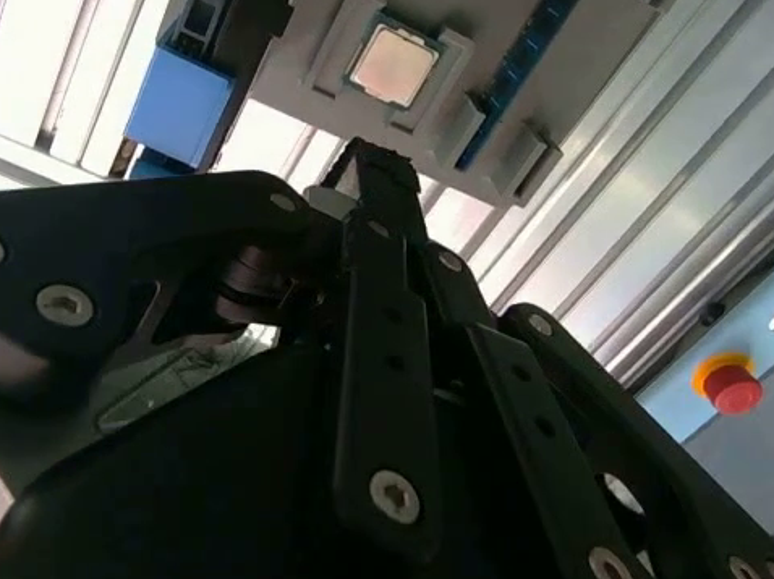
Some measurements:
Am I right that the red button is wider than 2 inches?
nope

